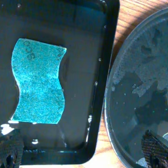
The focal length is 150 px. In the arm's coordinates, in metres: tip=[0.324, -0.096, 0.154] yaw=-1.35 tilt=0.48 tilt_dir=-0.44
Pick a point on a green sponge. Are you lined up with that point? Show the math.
Green sponge: at (38, 81)
Going straight down, the gripper lands at: (53, 96)
Gap right in the picture ≈ -0.022 m
Gap up in the picture ≈ 0.024 m
Picture right, in the arm's axes = (cos(yaw), sin(yaw)) = (cos(-1.35), sin(-1.35)) = (0.219, -0.976)
Picture up, in the arm's axes = (-sin(yaw), cos(yaw)) = (0.976, 0.219)
Move = gap right × picture right + gap up × picture up = -0.022 × (0.219, -0.976) + 0.024 × (0.976, 0.219) = (0.019, 0.027) m
Goal = tip + move = (0.324, -0.096) + (0.019, 0.027) = (0.343, -0.069) m
Distance to move = √(0.019² + 0.027²) = 0.033 m
Lined up (within 0.02 m)? 0.033 ≥ 0.02, so no
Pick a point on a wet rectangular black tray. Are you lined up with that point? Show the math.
Wet rectangular black tray: at (107, 70)
Going straight down, the gripper lands at: (53, 96)
Gap right in the picture ≈ 0.087 m
Gap up in the picture ≈ 0.043 m
Picture right, in the arm's axes = (cos(yaw), sin(yaw)) = (cos(-1.35), sin(-1.35)) = (0.219, -0.976)
Picture up, in the arm's axes = (-sin(yaw), cos(yaw)) = (0.976, 0.219)
Move = gap right × picture right + gap up × picture up = 0.087 × (0.219, -0.976) + 0.043 × (0.976, 0.219) = (0.061, -0.075) m
Goal = tip + move = (0.324, -0.096) + (0.061, -0.075) = (0.385, -0.171) m
Distance to move = √(0.061² + (-0.075)²) = 0.097 m
Lined up (within 0.02 m)? 0.097 ≥ 0.02, so no
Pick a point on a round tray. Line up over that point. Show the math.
Round tray: at (142, 93)
Going straight down, the gripper lands at: (53, 96)
Gap right in the picture ≈ 0.168 m
Gap up in the picture ≈ 0.000 m
Picture right, in the arm's axes = (cos(yaw), sin(yaw)) = (cos(-1.35), sin(-1.35)) = (0.219, -0.976)
Picture up, in the arm's axes = (-sin(yaw), cos(yaw)) = (0.976, 0.219)
Move = gap right × picture right + gap up × picture up = 0.168 × (0.219, -0.976) + 0.000 × (0.976, 0.219) = (0.037, -0.164) m
Goal = tip + move = (0.324, -0.096) + (0.037, -0.164) = (0.361, -0.260) m
Distance to move = √(0.037² + (-0.164)²) = 0.168 m
Lined up already (within 0.02 m)? 0.168 ≥ 0.02, so no
